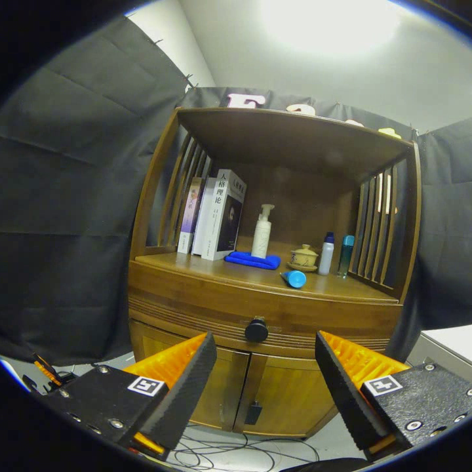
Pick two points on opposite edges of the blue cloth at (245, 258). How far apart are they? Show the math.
True span ≈ 14.6 cm
Endpoints: (225, 256), (279, 263)
Span in the image = √((279 - 225)² + (263 - 256)²) = 54 px
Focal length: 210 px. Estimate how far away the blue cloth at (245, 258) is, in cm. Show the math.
Depth = focal length × true span / span in the image = 210 × 14.6 / 54 = 56.8 cm
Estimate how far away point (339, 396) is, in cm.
7.6
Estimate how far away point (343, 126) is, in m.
0.366
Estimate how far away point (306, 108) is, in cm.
97.2
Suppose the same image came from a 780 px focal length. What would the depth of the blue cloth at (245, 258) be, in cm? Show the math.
Depth = focal length × true span / span in the image = 780 × 14.6 / 54 = 210.9 cm
